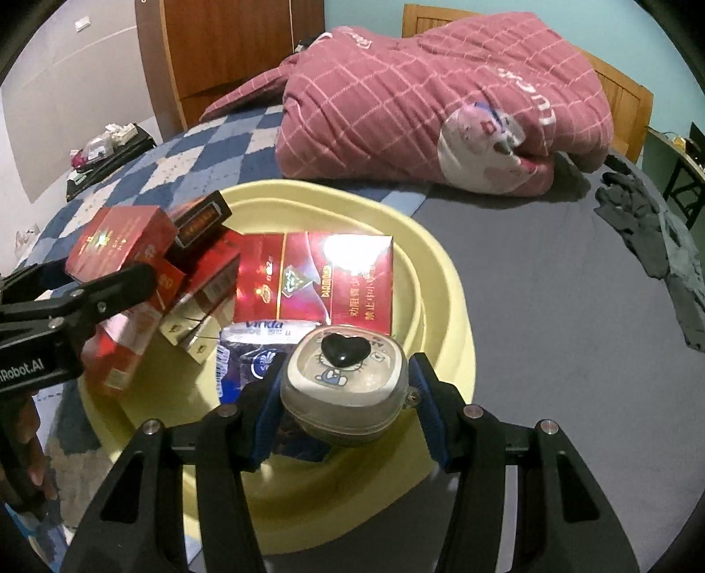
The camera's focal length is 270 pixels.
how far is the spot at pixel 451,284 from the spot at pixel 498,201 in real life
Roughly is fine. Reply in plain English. Around 21 cm.
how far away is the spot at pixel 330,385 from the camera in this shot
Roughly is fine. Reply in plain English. 9 cm.
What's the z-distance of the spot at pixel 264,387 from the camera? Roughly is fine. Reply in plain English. It's 9 cm away.
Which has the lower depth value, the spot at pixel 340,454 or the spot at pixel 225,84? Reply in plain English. The spot at pixel 340,454, I think.
